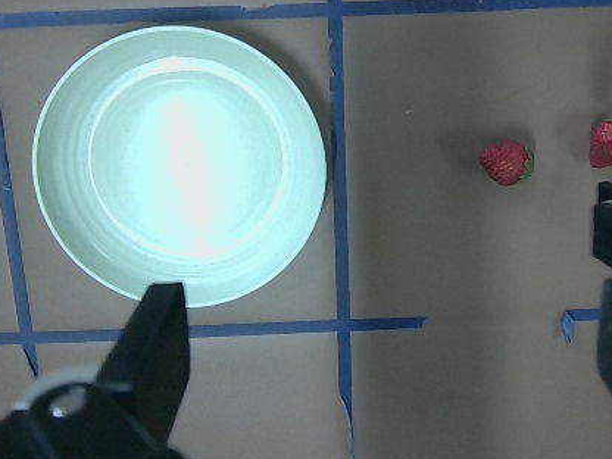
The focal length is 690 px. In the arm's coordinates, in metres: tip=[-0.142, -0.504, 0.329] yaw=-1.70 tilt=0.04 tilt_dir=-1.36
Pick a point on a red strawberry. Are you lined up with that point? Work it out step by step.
Red strawberry: at (505, 161)
Going straight down, the gripper lands at: (351, 99)
Error right in the image: about 0.102 m
Error up in the image: about -0.039 m
Image right, in the arm's axes = (cos(yaw), sin(yaw)) = (cos(-1.70), sin(-1.70)) = (-0.129, -0.992)
Image up, in the arm's axes = (-sin(yaw), cos(yaw)) = (0.992, -0.129)
Move = error right * image right + error up * image up = 0.102 * (-0.129, -0.992) + (-0.039) * (0.992, -0.129) = (-0.052, -0.096) m
New position = tip + move = (-0.142, -0.504) + (-0.052, -0.096) = (-0.194, -0.600) m
Length of the move = sqrt((-0.052)^2 + (-0.096)^2) = 0.109 m
Lined up (within 0.02 m)? 0.109 >= 0.02, so no
